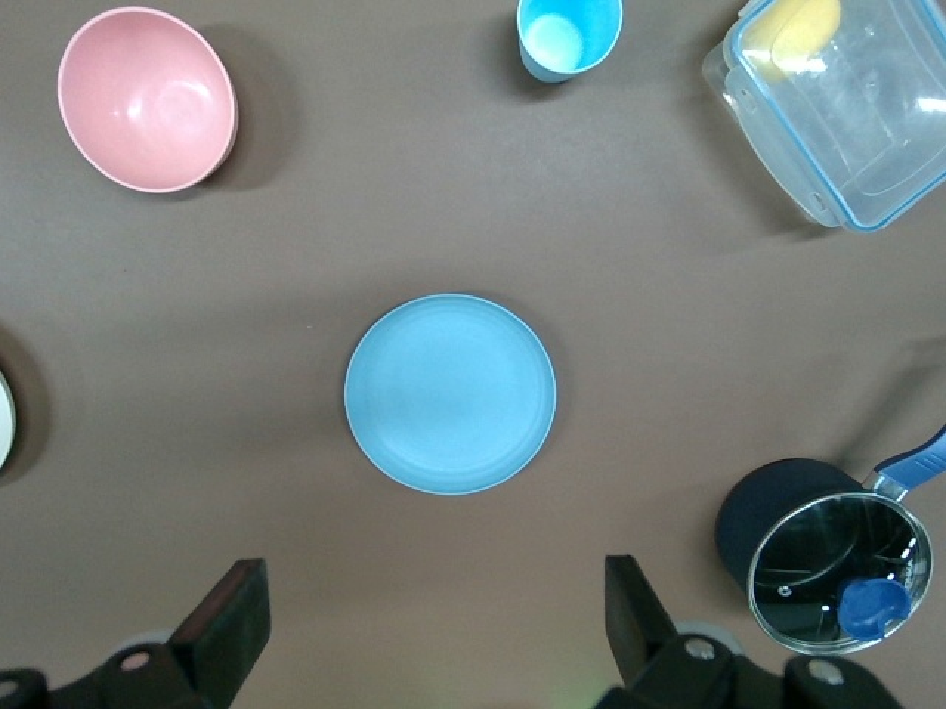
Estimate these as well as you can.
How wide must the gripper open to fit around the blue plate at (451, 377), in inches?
8.0 inches

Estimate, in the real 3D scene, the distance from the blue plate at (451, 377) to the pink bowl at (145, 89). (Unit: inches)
14.4 inches

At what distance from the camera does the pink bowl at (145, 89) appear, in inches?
19.0 inches

